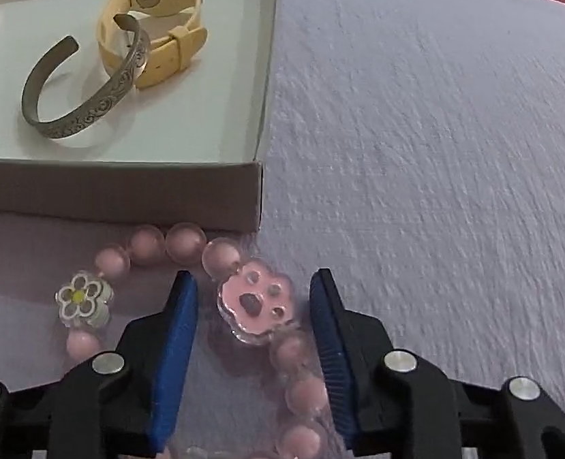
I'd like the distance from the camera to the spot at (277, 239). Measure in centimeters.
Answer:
14.1 centimeters
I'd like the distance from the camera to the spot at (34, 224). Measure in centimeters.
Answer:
13.7 centimeters
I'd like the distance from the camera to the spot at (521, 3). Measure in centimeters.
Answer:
25.8 centimeters
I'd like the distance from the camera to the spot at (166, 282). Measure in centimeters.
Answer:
13.0 centimeters
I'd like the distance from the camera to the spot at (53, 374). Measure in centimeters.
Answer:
11.0 centimeters
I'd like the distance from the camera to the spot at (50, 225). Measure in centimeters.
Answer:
13.8 centimeters
